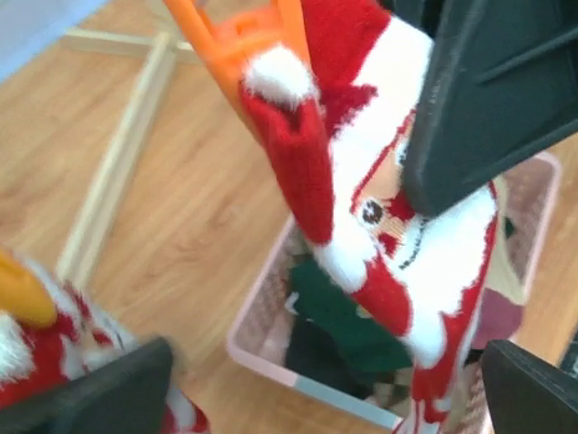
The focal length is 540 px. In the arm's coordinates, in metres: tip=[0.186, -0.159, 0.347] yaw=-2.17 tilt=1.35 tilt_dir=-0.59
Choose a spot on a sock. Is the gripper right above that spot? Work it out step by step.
Sock: at (432, 270)
Spot straight below the gripper: (328, 341)
Error right in the picture ≈ 0.026 m
Error up in the picture ≈ 0.008 m
Picture right, in the arm's axes = (cos(yaw), sin(yaw)) = (cos(-2.17), sin(-2.17)) = (-0.564, -0.826)
Picture up, in the arm's axes = (-sin(yaw), cos(yaw)) = (0.826, -0.564)
Move = error right × picture right + error up × picture up = 0.026 × (-0.564, -0.826) + 0.008 × (0.826, -0.564) = (-0.008, -0.026) m
New position = tip + move = (0.186, -0.159) + (-0.008, -0.026) = (0.178, -0.185) m
Length of the move = √((-0.008)² + (-0.026)²) = 0.027 m
Lined up (within 0.02 m)? 0.027 ≥ 0.02, so no
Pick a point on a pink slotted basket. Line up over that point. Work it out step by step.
Pink slotted basket: at (272, 316)
Spot straight below the gripper: (328, 341)
Error right in the picture ≈ -0.059 m
Error up in the picture ≈ 0.140 m
Picture right, in the arm's axes = (cos(yaw), sin(yaw)) = (cos(-2.17), sin(-2.17)) = (-0.564, -0.826)
Picture up, in the arm's axes = (-sin(yaw), cos(yaw)) = (0.826, -0.564)
Move = error right × picture right + error up × picture up = -0.059 × (-0.564, -0.826) + 0.140 × (0.826, -0.564) = (0.149, -0.030) m
New position = tip + move = (0.186, -0.159) + (0.149, -0.030) = (0.335, -0.189) m
Length of the move = √(0.149² + (-0.030)²) = 0.152 m
Lined up before moving (within 0.02 m)? 0.152 ≥ 0.02, so no
